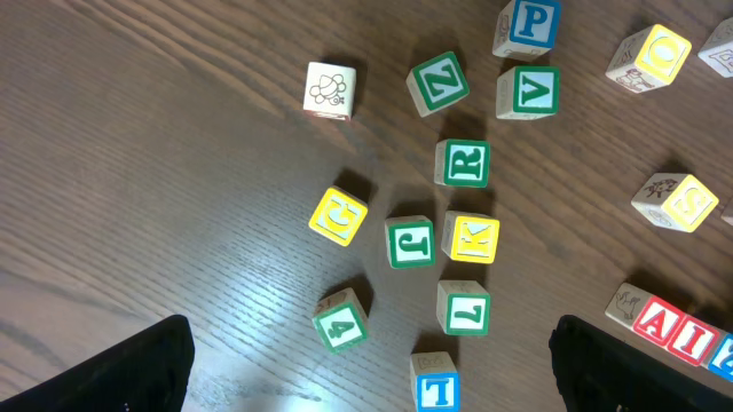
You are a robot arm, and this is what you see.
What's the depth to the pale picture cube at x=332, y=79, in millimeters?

It's 236 millimeters away.

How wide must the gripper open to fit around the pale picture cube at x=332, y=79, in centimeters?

I'd say 3.1 centimeters.

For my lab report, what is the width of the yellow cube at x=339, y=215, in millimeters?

I'd say 30 millimeters.

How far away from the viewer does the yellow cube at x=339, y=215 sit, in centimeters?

I'd say 24.6 centimeters.

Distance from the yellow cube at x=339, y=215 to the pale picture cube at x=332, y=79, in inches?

Roughly 3.4 inches in a straight line.

